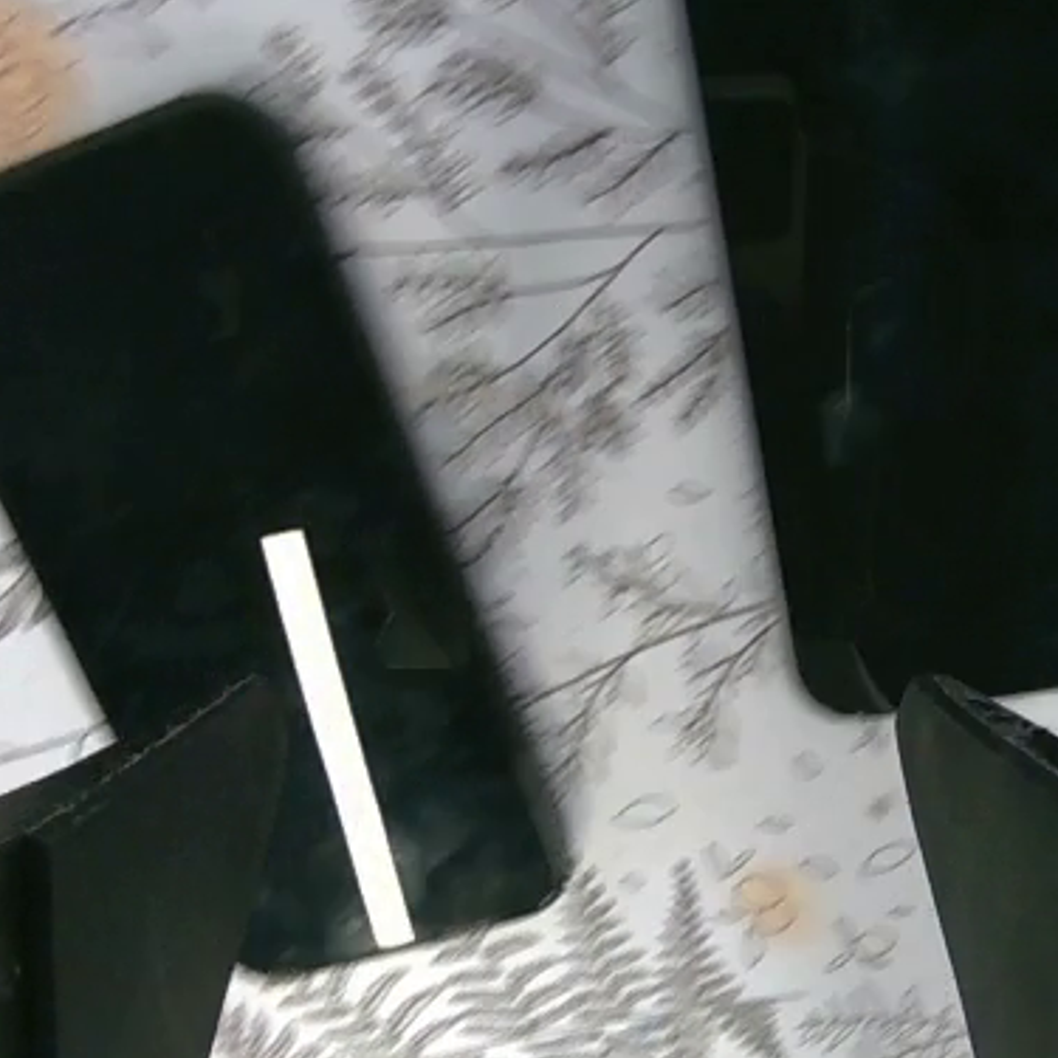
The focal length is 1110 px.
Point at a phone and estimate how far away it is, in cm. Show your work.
Location: (128, 303)
Endpoints: (67, 147), (386, 946)
Span in the image = sqrt((386 - 67)^2 + (946 - 147)^2) = 860 px
True span ≈ 14.5 cm
Depth = focal length * true span / span in the image = 1110 * 14.5 / 860 = 18.7 cm
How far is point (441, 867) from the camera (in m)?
0.20
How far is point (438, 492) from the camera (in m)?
0.19
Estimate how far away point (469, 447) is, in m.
0.18
